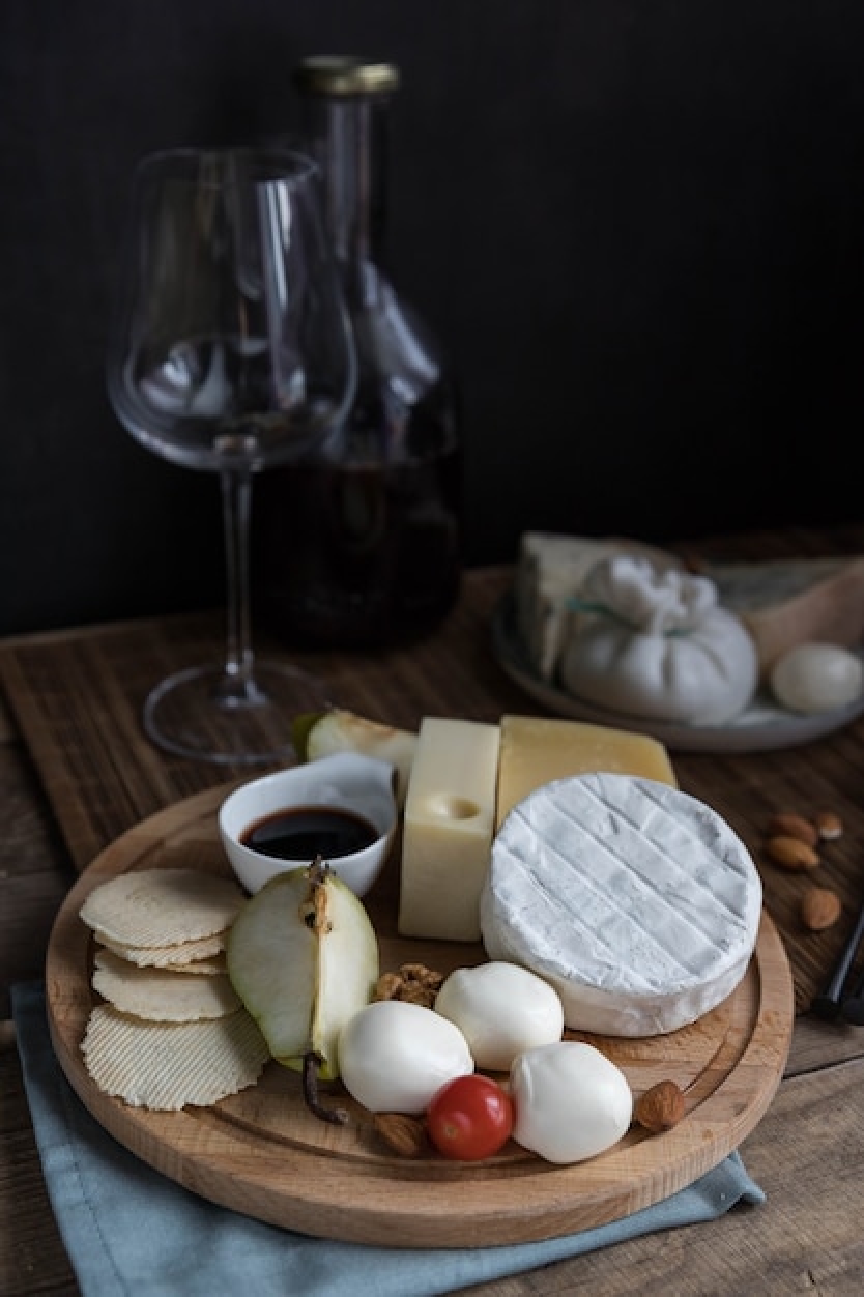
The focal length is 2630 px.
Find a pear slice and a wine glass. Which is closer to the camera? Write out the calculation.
Pear slice: pixel (303, 968), depth ≈ 91.2 cm
Wine glass: pixel (228, 390), depth ≈ 111.8 cm
Compare the depths: 91.2 < 111.8
Closer: pear slice
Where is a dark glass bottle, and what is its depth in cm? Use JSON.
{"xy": [394, 431], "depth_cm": 120.1}
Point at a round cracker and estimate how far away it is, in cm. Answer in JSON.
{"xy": [173, 1057], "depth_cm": 91.2}
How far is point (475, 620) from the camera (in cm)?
129.0
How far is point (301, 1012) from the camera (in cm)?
90.4
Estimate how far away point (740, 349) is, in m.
1.360
